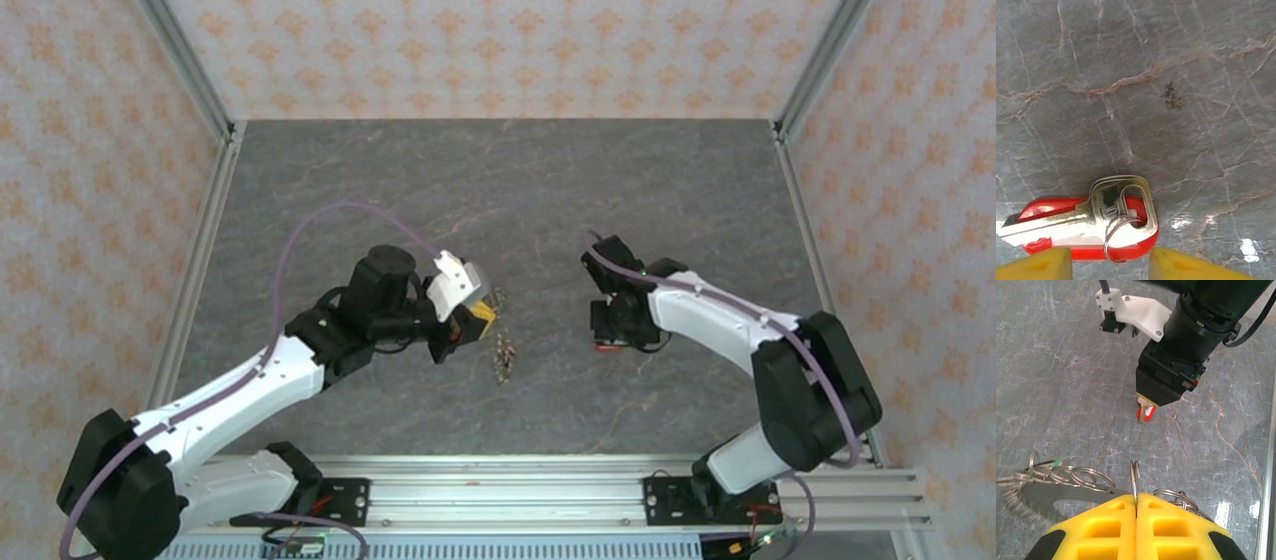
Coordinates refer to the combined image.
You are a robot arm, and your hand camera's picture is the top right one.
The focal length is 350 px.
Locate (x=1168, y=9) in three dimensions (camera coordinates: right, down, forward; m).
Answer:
(0.010, -0.040, 0.104)

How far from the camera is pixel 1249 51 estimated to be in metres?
0.11

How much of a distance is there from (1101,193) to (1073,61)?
0.04m

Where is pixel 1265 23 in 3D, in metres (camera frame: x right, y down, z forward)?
(0.040, -0.036, 0.107)

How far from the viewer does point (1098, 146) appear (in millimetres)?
113

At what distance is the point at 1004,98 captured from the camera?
4.21 inches

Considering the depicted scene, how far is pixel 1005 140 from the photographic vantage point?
4.33 inches

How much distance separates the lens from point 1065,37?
104mm

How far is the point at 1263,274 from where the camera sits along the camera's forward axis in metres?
0.13

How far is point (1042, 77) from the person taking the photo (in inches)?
4.18

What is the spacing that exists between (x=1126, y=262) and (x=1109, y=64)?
69 mm

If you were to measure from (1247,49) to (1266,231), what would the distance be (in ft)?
0.21

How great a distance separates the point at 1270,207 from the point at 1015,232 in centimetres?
8.9

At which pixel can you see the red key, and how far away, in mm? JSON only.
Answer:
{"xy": [1076, 229], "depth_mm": 118}

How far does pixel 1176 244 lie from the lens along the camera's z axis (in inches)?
4.87

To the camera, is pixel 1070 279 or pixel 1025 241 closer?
pixel 1070 279

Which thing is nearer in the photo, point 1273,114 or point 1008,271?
point 1008,271
